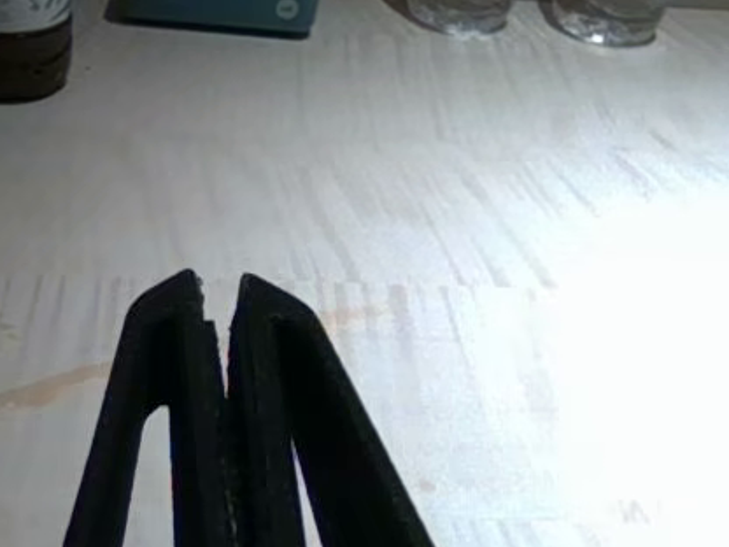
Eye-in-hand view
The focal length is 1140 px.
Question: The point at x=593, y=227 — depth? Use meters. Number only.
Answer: 0.550

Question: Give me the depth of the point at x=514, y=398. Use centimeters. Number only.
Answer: 43.6

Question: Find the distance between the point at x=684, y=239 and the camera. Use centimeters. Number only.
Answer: 55.3

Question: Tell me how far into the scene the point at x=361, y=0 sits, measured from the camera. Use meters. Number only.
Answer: 0.746

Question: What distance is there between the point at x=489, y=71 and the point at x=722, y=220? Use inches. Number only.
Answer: 6.6

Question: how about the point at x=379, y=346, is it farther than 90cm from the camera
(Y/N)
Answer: N

